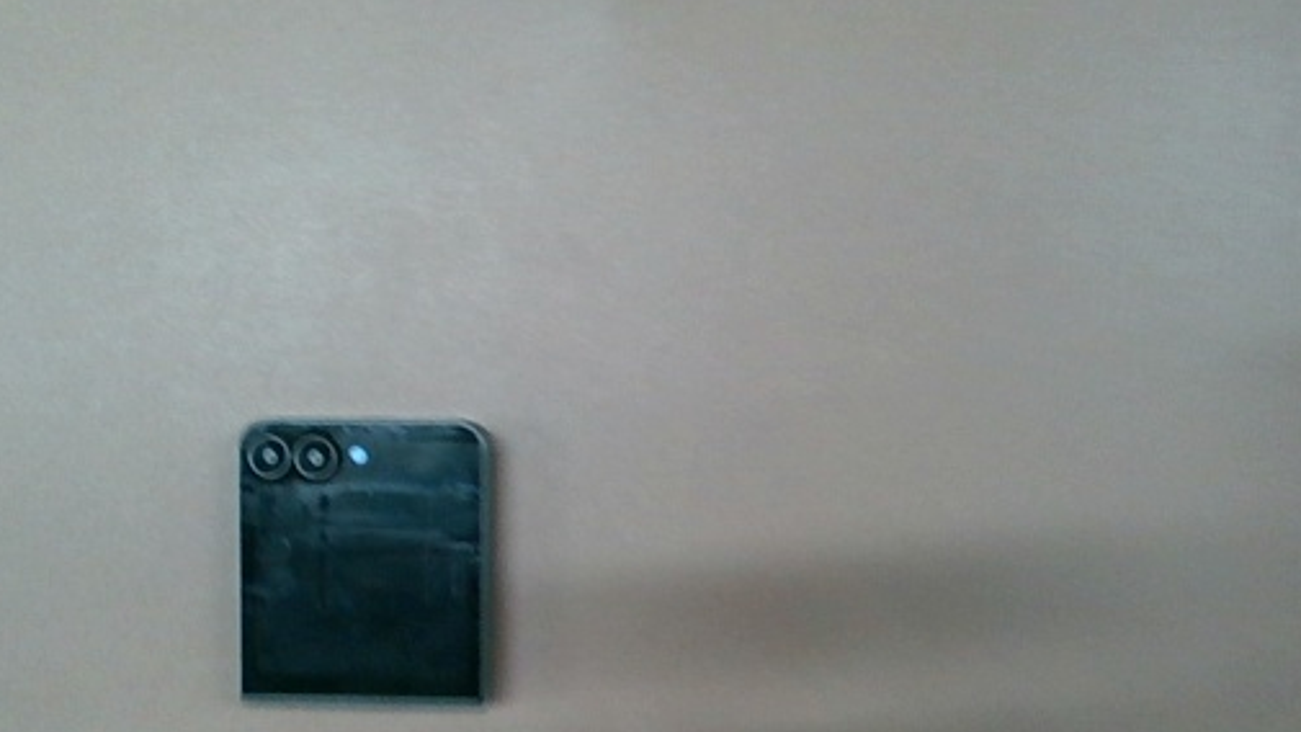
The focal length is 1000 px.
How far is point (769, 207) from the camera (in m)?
0.285
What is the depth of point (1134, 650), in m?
0.288
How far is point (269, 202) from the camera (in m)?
0.292
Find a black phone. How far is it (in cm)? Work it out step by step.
Pixel: (361, 511)
Endpoints: (365, 421), (365, 699)
Span in the image = 699 - 421 = 278 px
True span ≈ 8.0 cm
Depth = focal length * true span / span in the image = 1000 * 8.0 / 278 = 28.8 cm
